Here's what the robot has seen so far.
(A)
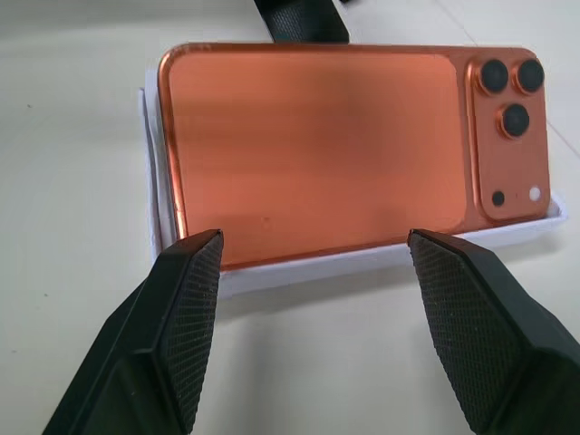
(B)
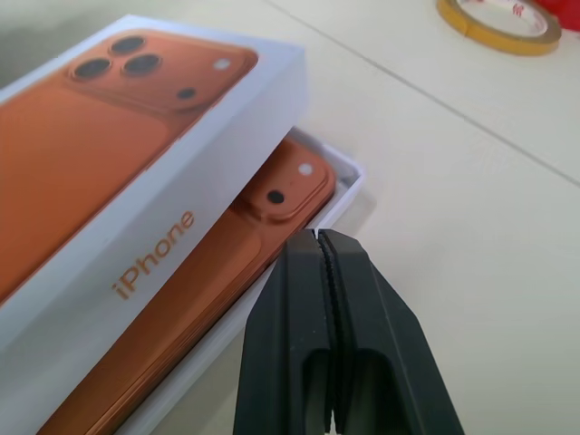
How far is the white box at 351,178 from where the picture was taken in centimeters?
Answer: It's 17.5 cm away.
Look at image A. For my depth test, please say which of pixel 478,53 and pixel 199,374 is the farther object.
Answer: Pixel 478,53 is the farther one.
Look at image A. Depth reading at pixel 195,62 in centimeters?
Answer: About 11.7 cm from the camera.
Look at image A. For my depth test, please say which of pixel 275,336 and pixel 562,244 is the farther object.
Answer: Probably pixel 562,244.
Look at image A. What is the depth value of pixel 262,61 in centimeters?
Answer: Approximately 12.3 cm.
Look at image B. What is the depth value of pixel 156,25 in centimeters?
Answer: About 16.3 cm from the camera.
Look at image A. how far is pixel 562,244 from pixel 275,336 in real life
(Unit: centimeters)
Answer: My estimate is 15.5 cm.
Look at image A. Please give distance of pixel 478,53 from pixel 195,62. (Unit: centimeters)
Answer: It comes to 12.0 cm.
